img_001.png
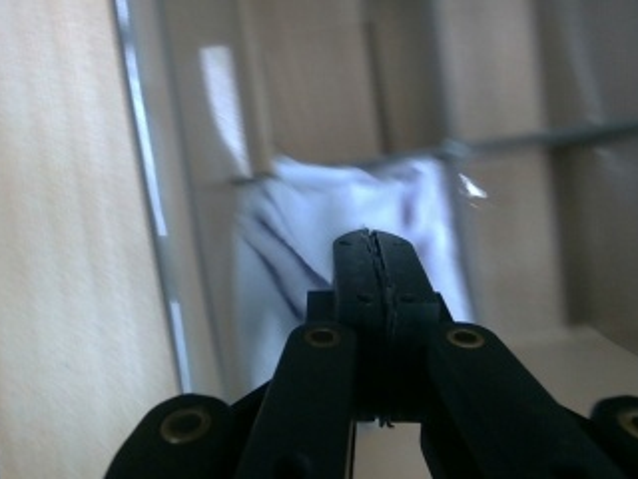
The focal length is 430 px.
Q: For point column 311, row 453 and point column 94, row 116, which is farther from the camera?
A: Point column 94, row 116.
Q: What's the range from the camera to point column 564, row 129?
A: 0.152 metres.
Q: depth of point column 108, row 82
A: 0.158 metres.
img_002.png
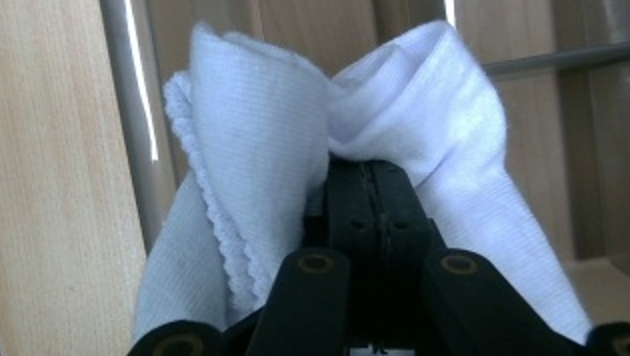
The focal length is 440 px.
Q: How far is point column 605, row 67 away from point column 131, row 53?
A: 0.161 metres.
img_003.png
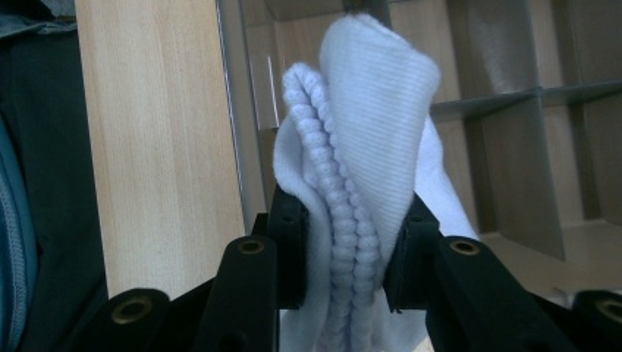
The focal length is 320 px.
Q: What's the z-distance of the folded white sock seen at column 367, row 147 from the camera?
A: 0.080 metres.
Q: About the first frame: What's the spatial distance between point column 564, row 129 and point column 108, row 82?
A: 0.166 metres.
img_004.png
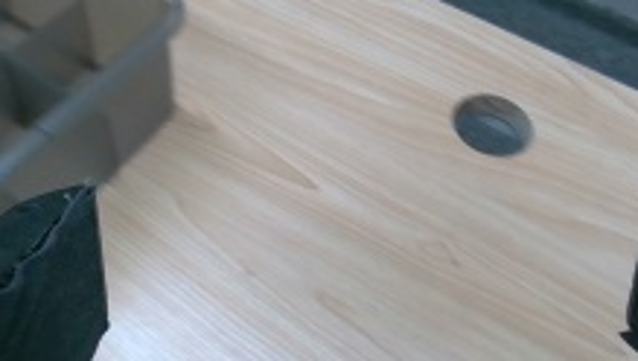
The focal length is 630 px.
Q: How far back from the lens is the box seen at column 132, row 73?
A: 0.291 metres.
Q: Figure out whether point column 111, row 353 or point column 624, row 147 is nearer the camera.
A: Point column 111, row 353.
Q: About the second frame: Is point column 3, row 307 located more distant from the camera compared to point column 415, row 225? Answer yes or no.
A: Yes.
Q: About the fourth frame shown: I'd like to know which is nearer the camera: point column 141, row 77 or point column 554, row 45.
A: Point column 141, row 77.
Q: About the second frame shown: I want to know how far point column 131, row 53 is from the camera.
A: 0.158 metres.
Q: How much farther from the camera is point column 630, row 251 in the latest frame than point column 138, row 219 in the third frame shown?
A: 0.149 metres.
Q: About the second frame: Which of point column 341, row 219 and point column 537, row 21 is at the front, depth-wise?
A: Point column 341, row 219.
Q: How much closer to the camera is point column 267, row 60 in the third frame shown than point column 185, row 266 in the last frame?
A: 0.135 metres.
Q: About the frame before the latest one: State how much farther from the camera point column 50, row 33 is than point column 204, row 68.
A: 0.090 metres.
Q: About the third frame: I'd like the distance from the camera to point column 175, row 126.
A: 0.192 metres.
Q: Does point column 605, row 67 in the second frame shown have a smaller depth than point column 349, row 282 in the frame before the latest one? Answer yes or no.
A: No.
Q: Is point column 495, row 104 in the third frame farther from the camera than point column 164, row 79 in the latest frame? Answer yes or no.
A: No.
